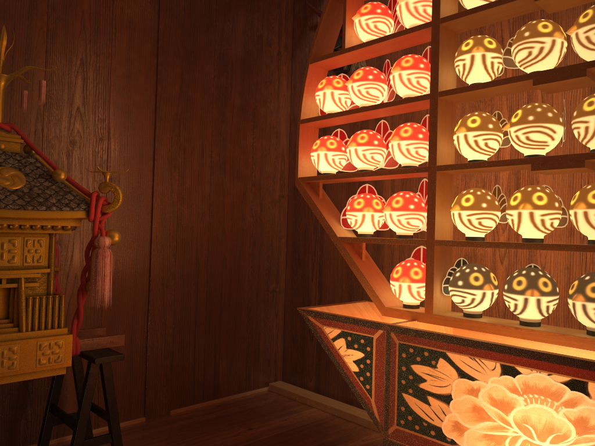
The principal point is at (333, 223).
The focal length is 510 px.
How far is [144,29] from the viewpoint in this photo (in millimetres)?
2335

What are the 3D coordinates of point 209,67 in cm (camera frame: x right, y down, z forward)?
(-62, -78, 257)

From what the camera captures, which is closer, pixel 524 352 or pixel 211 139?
pixel 524 352

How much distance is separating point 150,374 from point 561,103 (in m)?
2.08

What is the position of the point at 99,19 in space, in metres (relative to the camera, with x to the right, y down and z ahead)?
(-1.00, -0.87, 2.19)

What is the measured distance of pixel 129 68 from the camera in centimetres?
228

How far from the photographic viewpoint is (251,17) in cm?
276

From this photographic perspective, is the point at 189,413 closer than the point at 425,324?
No

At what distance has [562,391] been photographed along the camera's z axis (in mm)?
1126

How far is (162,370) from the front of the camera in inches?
94.3

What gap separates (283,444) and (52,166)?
1.38 metres

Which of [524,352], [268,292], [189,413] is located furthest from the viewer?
[268,292]

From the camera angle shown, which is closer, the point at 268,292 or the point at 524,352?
the point at 524,352

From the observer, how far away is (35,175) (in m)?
1.61

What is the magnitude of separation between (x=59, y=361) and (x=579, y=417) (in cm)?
148

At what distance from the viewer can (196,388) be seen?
2.53 metres

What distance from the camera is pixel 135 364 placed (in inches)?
91.0

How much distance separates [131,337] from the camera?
2295 mm

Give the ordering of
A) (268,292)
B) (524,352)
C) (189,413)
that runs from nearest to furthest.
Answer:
(524,352) → (189,413) → (268,292)

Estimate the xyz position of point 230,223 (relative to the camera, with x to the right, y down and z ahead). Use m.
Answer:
(-0.54, 0.00, 2.67)

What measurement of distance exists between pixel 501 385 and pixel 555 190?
0.94m

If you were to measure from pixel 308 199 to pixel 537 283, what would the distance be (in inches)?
34.9

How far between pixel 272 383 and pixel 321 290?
60cm
